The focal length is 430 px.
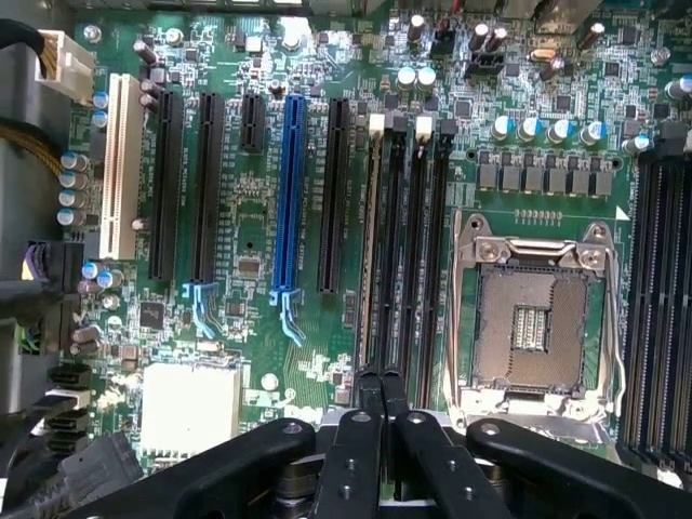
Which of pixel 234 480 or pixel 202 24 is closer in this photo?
pixel 234 480

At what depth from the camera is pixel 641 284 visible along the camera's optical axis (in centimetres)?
19.3

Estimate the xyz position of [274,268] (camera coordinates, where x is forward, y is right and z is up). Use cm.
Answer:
(19.9, -3.3, -0.2)

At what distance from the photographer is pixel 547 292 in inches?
7.70

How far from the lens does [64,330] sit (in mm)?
202

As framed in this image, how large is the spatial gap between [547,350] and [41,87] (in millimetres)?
268

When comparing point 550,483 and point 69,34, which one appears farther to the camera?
point 69,34

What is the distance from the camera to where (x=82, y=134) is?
210 mm

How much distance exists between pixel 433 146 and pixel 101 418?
0.695 feet

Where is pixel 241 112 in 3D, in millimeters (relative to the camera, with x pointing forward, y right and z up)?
(197, -48, 70)

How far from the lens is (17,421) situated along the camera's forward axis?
0.21 meters

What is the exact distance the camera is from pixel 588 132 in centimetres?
18.8

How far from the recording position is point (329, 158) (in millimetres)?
195

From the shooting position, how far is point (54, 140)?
20.7 centimetres

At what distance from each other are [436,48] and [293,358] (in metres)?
0.16

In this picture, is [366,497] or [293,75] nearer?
[366,497]

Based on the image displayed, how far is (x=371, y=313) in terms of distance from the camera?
0.20 meters

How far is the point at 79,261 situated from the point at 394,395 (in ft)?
0.55

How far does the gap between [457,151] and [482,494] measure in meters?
0.16

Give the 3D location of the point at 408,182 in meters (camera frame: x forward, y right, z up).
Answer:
(0.201, 0.030, 0.039)

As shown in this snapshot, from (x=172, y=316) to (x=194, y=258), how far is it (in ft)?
0.11
